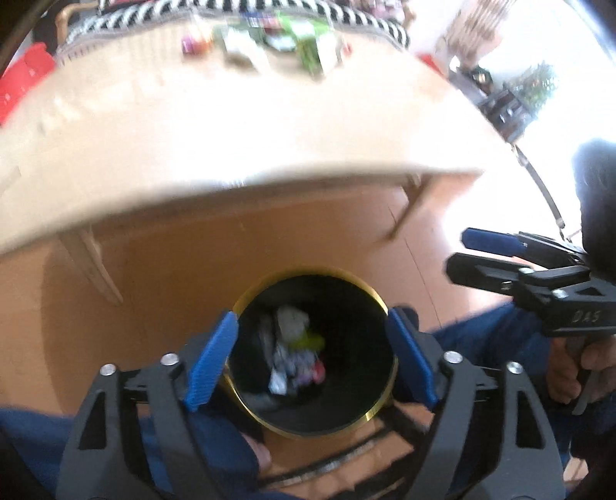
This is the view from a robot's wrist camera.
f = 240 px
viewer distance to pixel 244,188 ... 14.6 cm
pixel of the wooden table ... 230,142
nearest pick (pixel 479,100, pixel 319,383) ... pixel 319,383
